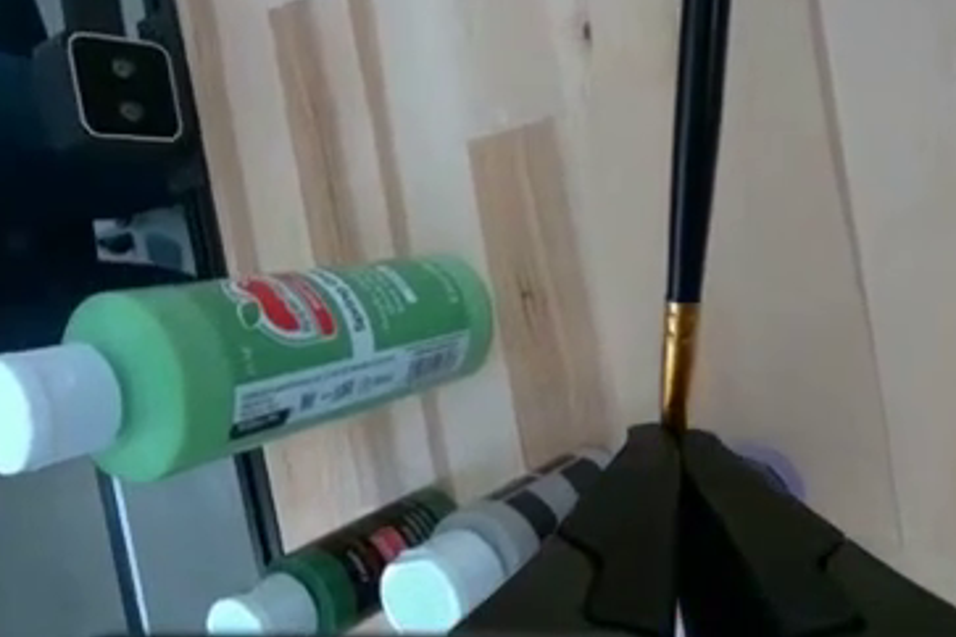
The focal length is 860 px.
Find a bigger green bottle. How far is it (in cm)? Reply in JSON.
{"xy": [193, 367], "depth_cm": 20.9}
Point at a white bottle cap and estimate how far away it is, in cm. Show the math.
Pixel: (43, 393)
Edges: (32, 352), (51, 463)
Size in the image = √((51 − 32)² + (463 − 352)²) = 113 px
Physical size ≈ 2.6 cm
Distance = focal length × physical size / size in the image = 860 × 2.6 / 113 = 19.8 cm
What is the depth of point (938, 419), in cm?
25.4
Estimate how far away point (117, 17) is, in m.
0.360
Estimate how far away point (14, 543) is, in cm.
206.7
